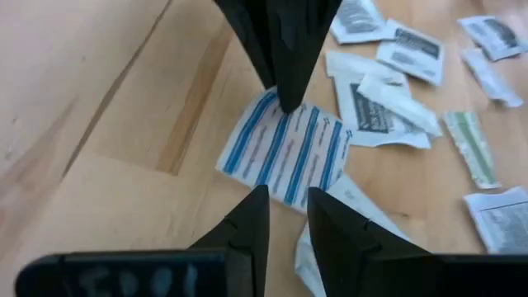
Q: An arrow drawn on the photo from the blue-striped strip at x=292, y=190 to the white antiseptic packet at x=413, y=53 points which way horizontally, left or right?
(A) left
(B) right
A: B
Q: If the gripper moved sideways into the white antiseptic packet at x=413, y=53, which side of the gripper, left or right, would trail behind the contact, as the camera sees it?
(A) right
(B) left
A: B
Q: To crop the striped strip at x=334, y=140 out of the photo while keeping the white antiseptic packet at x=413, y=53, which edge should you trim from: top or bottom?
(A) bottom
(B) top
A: A
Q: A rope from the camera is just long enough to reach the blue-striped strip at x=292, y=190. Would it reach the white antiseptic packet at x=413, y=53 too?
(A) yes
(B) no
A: B
